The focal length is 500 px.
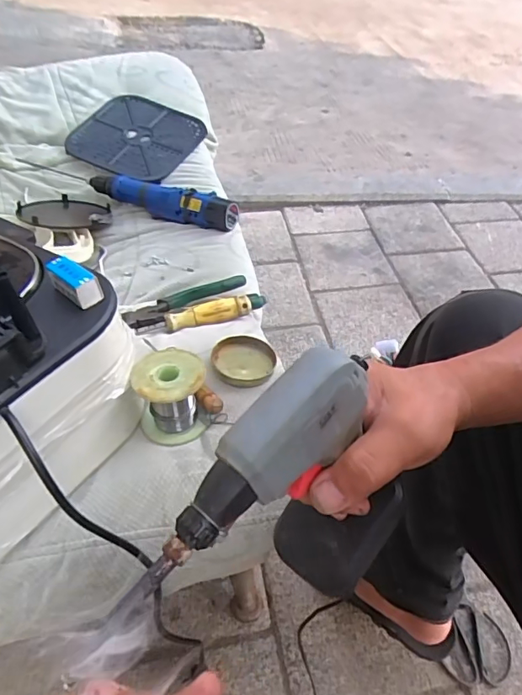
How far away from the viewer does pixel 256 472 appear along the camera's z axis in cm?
22.5

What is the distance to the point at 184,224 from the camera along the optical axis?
2.584 ft

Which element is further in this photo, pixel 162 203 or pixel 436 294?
pixel 436 294

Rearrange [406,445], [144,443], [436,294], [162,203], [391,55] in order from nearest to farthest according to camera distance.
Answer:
1. [406,445]
2. [144,443]
3. [162,203]
4. [436,294]
5. [391,55]

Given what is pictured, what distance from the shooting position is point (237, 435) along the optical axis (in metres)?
0.231

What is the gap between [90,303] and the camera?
393 mm

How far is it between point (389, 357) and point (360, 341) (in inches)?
10.36

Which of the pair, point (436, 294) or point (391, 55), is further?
point (391, 55)

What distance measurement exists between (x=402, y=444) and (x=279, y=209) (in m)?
1.287

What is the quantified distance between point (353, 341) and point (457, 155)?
41.66 inches

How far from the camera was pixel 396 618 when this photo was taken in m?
0.668

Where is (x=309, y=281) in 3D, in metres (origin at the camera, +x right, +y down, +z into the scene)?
(0.126, -0.172, 1.295)

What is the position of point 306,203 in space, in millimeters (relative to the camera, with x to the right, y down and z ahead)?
(136, -438, 1506)

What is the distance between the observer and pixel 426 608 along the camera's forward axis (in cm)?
64.0

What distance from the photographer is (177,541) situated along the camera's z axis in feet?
0.726

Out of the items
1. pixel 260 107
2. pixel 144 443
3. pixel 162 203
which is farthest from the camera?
pixel 260 107

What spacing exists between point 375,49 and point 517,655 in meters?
2.599

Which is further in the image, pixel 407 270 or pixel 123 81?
pixel 407 270

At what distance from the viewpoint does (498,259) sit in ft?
4.533

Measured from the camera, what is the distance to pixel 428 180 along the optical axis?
1.642 metres

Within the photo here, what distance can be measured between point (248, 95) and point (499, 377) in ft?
6.317

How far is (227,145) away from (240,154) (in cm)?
5.6

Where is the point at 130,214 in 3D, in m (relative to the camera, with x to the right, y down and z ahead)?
(-0.216, -0.219, 0.821)
